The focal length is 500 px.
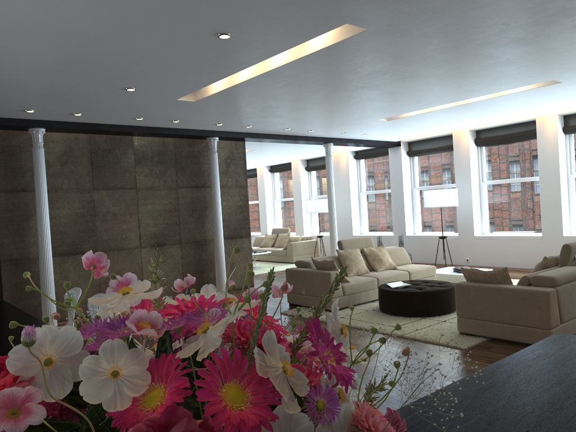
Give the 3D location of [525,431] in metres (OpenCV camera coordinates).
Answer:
(0.58, 0.53, 1.22)

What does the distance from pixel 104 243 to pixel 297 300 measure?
10.7 feet

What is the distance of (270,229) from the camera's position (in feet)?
55.2

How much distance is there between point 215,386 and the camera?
373mm

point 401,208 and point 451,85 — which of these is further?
point 401,208

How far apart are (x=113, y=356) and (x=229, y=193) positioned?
30.4 ft

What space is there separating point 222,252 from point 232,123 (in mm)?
2359

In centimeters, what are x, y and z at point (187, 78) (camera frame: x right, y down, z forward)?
(-109, -149, 542)

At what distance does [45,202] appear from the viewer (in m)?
7.25

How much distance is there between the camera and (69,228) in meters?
7.73

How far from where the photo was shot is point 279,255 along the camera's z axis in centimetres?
1393

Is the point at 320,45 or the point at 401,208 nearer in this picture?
the point at 320,45

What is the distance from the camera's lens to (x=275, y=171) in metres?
16.6

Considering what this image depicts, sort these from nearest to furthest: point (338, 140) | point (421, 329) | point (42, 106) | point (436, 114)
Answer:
point (421, 329)
point (42, 106)
point (436, 114)
point (338, 140)

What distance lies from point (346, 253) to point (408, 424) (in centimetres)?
673

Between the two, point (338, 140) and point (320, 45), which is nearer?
point (320, 45)

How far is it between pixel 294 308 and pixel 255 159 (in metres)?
7.55

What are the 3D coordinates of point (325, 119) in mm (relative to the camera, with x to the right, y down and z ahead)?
(637, -1644, 8499)

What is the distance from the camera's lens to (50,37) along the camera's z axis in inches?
157

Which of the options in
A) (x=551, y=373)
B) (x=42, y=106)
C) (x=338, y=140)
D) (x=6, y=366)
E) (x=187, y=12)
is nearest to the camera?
(x=6, y=366)

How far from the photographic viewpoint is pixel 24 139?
24.2 ft

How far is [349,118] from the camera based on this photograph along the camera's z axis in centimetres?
853

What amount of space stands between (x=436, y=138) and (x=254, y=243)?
6605 millimetres
